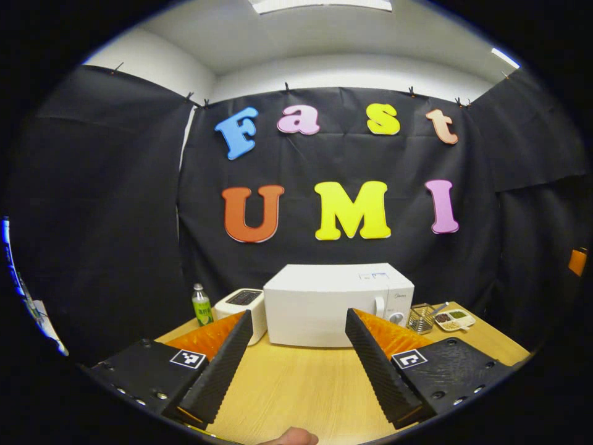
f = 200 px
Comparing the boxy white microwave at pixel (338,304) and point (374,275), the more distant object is point (374,275).
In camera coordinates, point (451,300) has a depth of 75.1 cm.
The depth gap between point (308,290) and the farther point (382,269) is 14.5 cm.
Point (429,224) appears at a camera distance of 79.6 cm.
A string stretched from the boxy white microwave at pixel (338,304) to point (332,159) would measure 75.0 cm.
